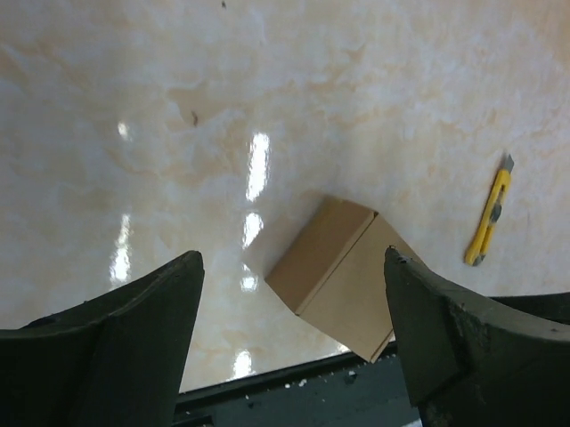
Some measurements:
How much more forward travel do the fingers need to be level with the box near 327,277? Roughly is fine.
5 cm
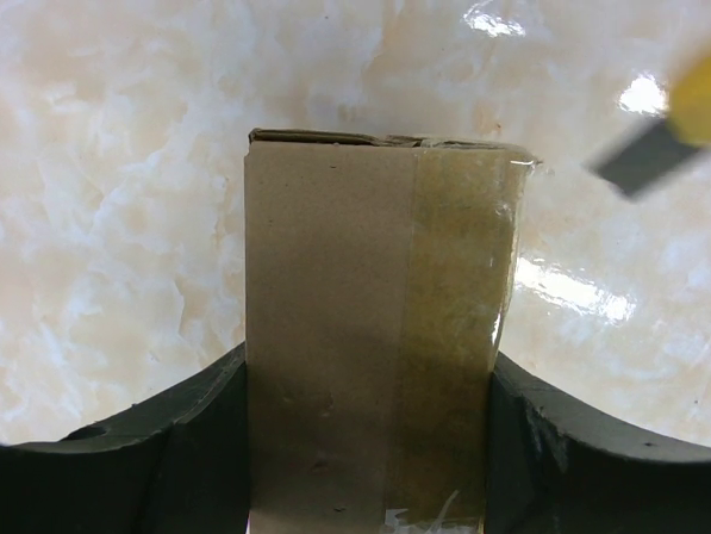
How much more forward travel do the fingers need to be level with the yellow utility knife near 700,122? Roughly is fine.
9 cm
